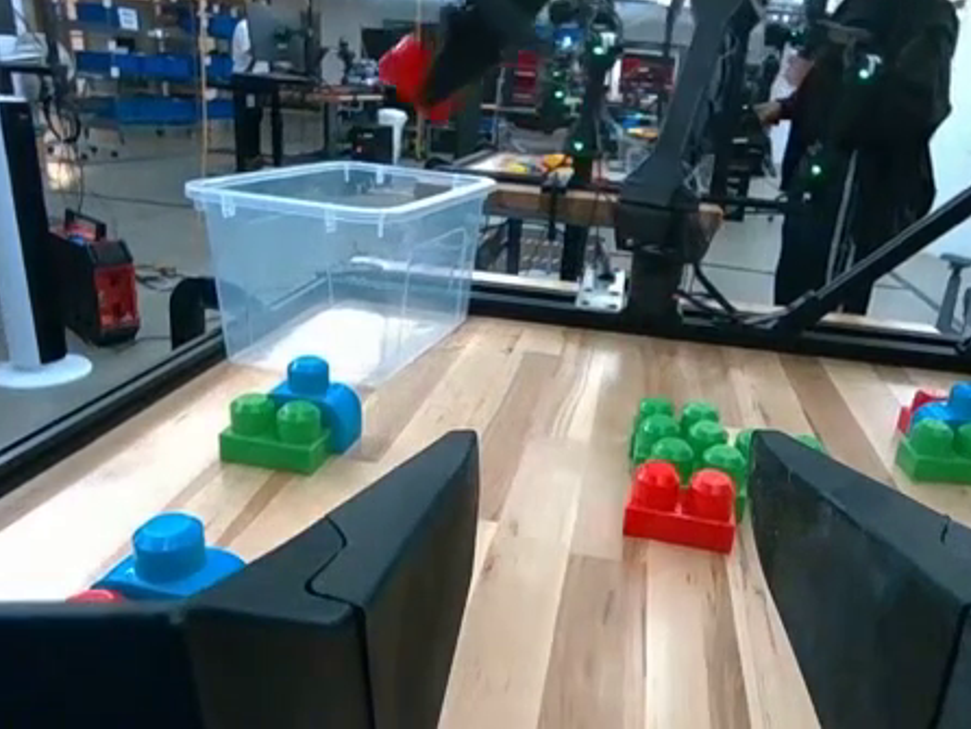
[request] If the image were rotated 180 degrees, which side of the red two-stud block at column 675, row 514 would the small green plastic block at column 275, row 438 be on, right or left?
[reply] right
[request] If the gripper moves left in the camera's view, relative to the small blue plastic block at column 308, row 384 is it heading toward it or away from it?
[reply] toward it
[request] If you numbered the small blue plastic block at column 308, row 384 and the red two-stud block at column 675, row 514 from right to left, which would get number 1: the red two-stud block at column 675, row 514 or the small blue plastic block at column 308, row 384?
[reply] the red two-stud block
